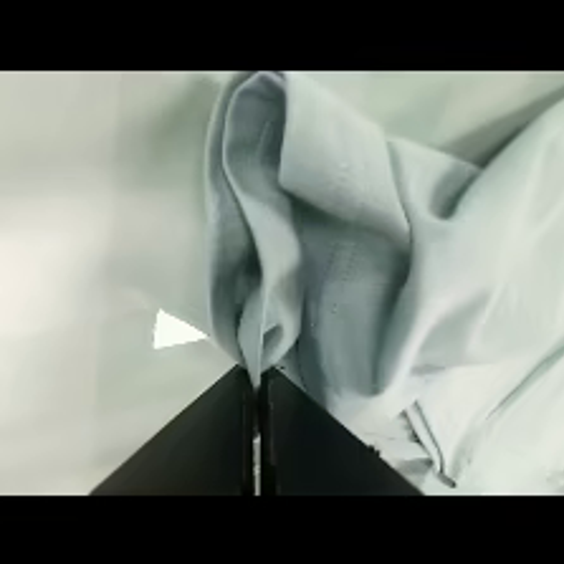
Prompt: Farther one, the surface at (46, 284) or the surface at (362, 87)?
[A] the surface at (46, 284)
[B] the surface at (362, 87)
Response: B

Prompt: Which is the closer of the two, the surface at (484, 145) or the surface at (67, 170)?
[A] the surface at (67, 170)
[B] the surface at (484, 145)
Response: A

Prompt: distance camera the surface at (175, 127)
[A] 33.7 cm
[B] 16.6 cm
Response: B

